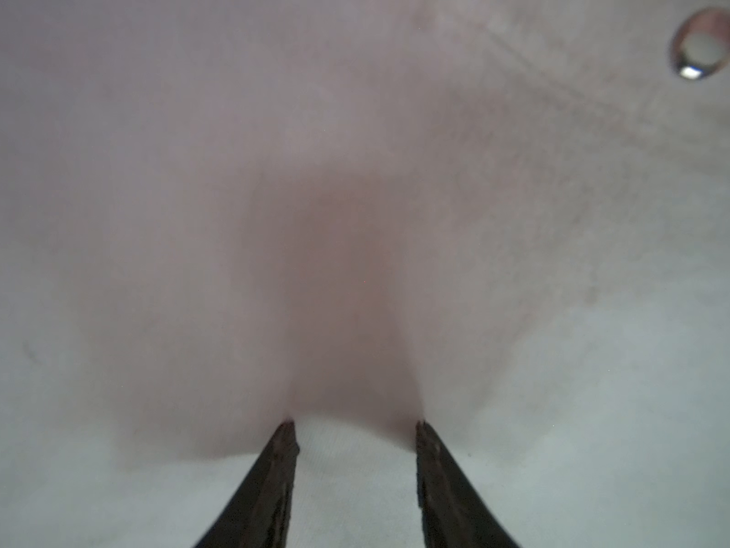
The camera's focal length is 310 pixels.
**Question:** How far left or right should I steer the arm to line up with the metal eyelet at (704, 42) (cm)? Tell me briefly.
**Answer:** It comes to 7.4 cm to the right.

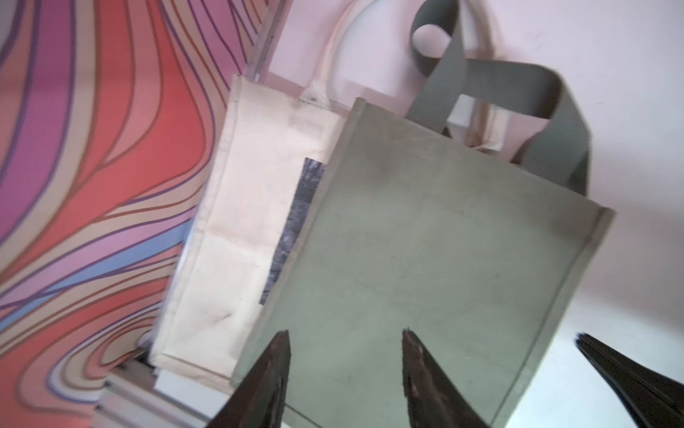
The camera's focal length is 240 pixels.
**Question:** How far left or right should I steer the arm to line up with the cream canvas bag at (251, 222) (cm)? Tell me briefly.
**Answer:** It comes to 10.6 cm to the left.

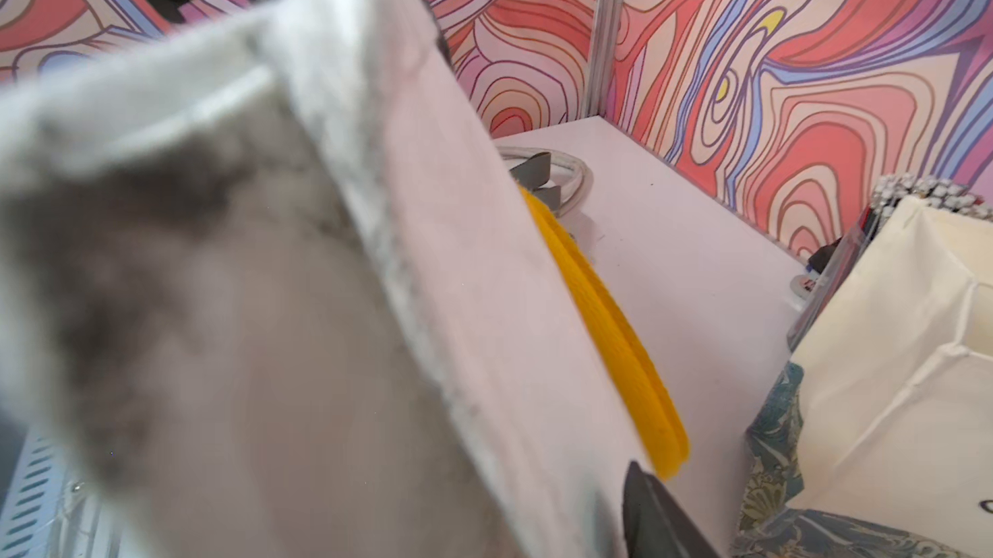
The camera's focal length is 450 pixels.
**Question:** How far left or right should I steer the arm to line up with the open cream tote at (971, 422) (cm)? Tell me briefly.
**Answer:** It comes to 20.9 cm to the right.

